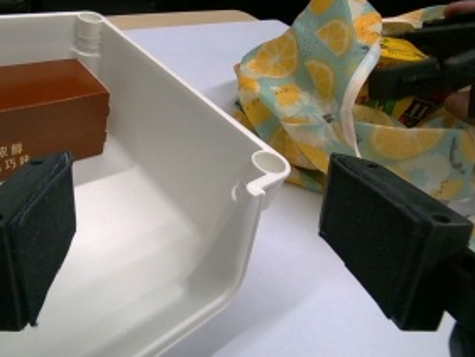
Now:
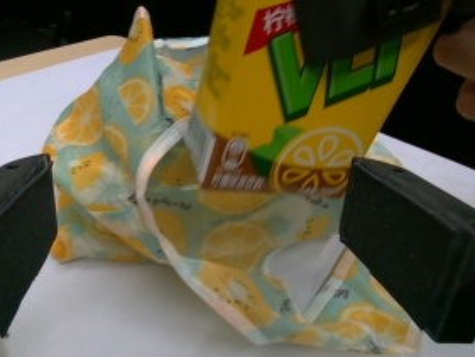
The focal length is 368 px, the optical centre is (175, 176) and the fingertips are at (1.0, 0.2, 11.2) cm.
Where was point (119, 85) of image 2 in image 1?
[316, 29]
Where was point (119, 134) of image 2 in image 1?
[322, 66]
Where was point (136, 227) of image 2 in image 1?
[325, 139]
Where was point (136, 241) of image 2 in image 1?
[320, 151]
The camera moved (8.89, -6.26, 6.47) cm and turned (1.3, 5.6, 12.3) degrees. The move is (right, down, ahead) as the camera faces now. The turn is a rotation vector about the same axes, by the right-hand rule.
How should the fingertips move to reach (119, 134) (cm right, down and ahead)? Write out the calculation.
Same point in image 1: (322, 66)
Lens distortion: small
Corrected for the turn = (322, 66) rotated by (-1.3, -5.6, -12.3) degrees = (257, 54)
Disparity in x = 257 − 119 = 138 px
Pixels from centre = 257 − 175 = 82 px
Depth = (focal length × move right − pixels from centre × move ahead) ÷ disparity = (368 × 8.89 − 82 × 6.47) ÷ 138 = (3271.52 − 530.54) ÷ 138 = 2740.98 ÷ 138 = 19.9 cm
Right of the camera = (x − centre x) × depth ÷ focal length = (119 − 175) × 19.9 ÷ 368 = -3.0 cm
Down from the camera = (y − centre y) × depth ÷ focal length = (134 − 176) × 19.9 ÷ 368 = -2.3 cm
Offset = (right, down, depth) − fingertips = (-3.0, -2.3, 19.9) − (1.0, 0.2, 11.2) = (-4.0, -2.5, 8.7) cm
Between the fingers? no
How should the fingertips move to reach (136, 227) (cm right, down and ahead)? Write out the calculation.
Same point in image 1: (325, 139)
Lens distortion: small
Corrected for the turn = (325, 139) rotated by (-1.3, -5.6, -12.3) degrees = (275, 122)
Disparity in x = 275 − 136 = 139 px
Pixels from centre = 275 − 175 = 100 px
Depth = (focal length × move right − pixels from centre × move ahead) ÷ disparity = (368 × 8.89 − 100 × 6.47) ÷ 139 = (3271.52 − 647) ÷ 139 = 2624.52 ÷ 139 = 18.9 cm
Right of the camera = (x − centre x) × depth ÷ focal length = (136 − 175) × 18.9 ÷ 368 = -2.0 cm
Down from the camera = (y − centre y) × depth ÷ focal length = (227 − 176) × 18.9 ÷ 368 = 2.6 cm
Offset = (right, down, depth) − fingertips = (-2.0, 2.6, 18.9) − (1.0, 0.2, 11.2) = (-3.0, 2.4, 7.7) cm
Between the fingers? no
